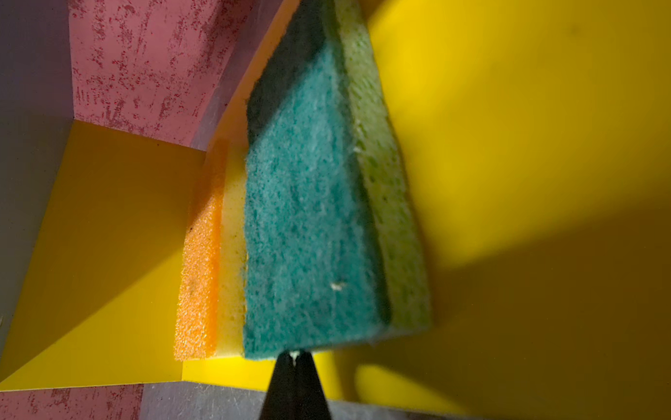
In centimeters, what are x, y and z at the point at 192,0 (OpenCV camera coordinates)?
(-15.4, -21.2, 32.0)

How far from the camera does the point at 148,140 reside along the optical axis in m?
0.296

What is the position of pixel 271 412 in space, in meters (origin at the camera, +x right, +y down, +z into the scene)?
(-0.014, 0.040, 0.072)

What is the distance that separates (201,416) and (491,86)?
0.269 metres

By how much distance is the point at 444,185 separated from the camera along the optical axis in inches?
3.21

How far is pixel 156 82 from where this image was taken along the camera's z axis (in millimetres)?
415

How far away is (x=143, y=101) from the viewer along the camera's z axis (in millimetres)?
444

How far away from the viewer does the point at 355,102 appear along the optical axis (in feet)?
0.305

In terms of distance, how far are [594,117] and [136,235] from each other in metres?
0.300

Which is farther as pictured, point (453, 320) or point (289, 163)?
point (289, 163)

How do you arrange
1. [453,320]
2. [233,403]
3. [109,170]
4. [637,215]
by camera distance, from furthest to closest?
[109,170]
[233,403]
[453,320]
[637,215]

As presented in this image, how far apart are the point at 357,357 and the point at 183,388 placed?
267 millimetres

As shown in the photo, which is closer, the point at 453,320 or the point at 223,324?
the point at 453,320

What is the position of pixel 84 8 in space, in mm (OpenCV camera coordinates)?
(-273, -204, 305)

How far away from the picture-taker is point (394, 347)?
8.8cm

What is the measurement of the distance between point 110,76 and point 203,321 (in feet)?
1.308

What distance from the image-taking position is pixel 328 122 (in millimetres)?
92

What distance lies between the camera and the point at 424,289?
8.0 cm

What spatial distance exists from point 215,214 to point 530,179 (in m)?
0.153

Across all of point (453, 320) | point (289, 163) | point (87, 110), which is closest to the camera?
point (453, 320)

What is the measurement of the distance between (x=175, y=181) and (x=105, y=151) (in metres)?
0.065

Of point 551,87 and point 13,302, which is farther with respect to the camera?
point 13,302

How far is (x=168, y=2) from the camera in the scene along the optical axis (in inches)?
12.44
